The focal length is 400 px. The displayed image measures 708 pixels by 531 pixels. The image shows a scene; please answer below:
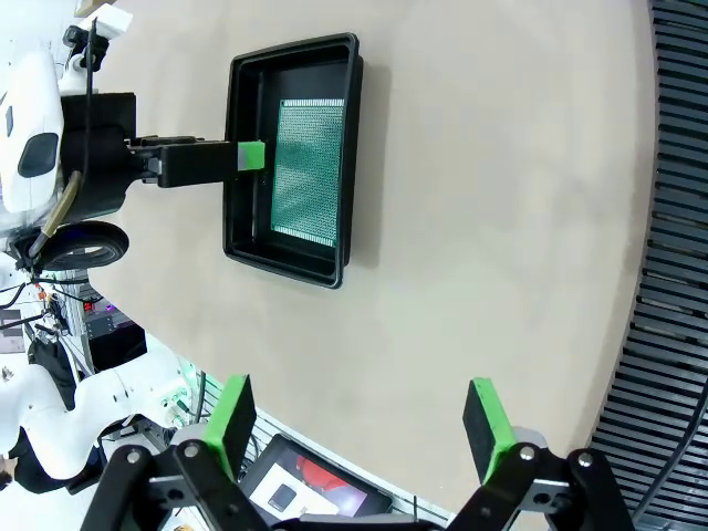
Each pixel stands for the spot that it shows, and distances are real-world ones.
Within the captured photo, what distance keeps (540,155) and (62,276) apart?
1874 millimetres

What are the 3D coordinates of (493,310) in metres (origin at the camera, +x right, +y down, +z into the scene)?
(0.095, 0.023, 0.256)

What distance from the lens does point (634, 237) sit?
0.628 feet

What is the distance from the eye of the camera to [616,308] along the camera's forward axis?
205mm

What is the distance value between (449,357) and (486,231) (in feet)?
0.320

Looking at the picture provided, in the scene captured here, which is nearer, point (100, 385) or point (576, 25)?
point (576, 25)

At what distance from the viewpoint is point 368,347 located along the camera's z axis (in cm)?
32.6

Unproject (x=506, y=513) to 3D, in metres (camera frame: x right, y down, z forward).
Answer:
(0.033, 0.051, 0.070)

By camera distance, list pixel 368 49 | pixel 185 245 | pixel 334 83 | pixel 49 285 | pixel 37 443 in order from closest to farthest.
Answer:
pixel 368 49 → pixel 334 83 → pixel 185 245 → pixel 37 443 → pixel 49 285

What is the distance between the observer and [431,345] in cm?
29.1

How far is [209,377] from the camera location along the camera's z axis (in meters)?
0.764

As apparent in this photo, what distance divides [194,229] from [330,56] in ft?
0.877

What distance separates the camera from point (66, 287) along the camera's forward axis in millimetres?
1466

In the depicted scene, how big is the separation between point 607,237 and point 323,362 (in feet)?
0.858

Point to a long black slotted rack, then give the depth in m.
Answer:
[676,220], 0.160 m

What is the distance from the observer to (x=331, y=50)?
26.2 centimetres

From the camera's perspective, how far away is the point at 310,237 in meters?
0.336

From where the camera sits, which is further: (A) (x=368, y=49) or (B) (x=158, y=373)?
(B) (x=158, y=373)
